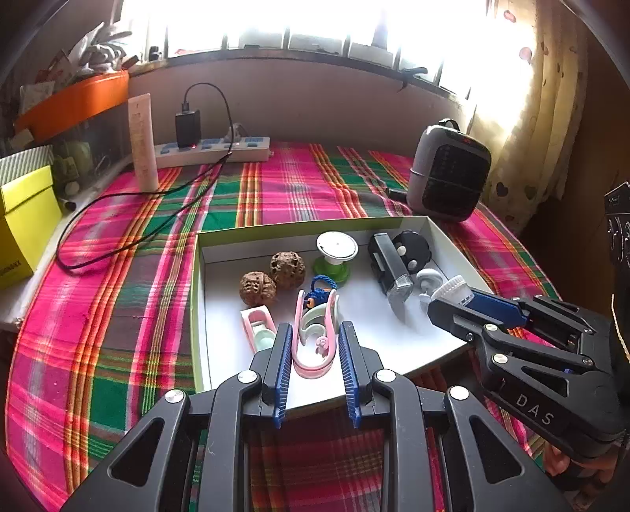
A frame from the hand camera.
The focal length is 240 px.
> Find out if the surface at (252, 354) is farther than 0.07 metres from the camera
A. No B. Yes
B
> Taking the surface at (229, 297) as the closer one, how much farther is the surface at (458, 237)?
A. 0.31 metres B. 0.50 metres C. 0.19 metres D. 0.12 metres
D
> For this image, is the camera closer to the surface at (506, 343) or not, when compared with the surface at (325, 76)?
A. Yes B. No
A
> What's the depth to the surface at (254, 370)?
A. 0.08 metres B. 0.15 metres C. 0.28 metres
A
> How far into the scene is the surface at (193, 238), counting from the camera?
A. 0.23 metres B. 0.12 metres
A
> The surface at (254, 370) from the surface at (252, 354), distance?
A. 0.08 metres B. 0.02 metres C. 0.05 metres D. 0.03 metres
A
